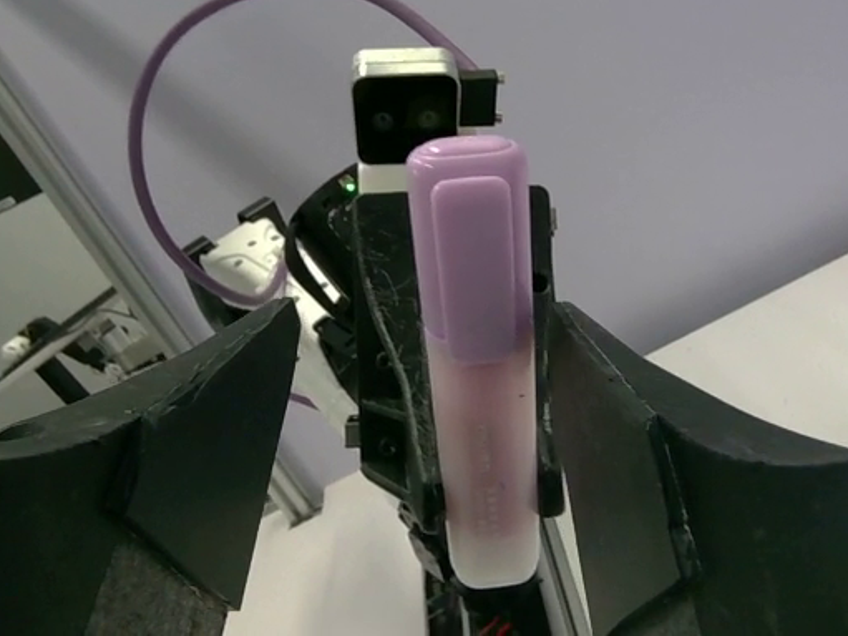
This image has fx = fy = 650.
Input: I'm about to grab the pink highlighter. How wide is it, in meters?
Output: 0.022 m.
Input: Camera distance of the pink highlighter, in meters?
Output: 0.117 m.
